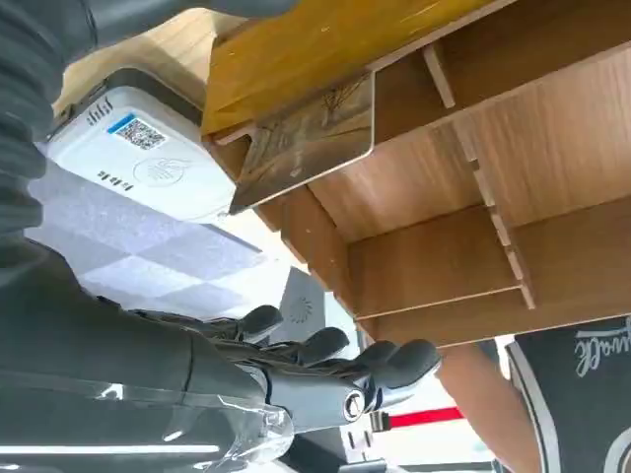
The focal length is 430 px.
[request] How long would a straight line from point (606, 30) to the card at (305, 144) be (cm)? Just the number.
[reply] 10.7
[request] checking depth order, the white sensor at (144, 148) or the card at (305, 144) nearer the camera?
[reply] card
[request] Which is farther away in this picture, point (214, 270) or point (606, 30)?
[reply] point (214, 270)
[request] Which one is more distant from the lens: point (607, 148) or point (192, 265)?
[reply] point (192, 265)
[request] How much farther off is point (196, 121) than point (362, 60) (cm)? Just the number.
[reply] 9.8
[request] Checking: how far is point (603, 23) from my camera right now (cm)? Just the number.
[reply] 13.9
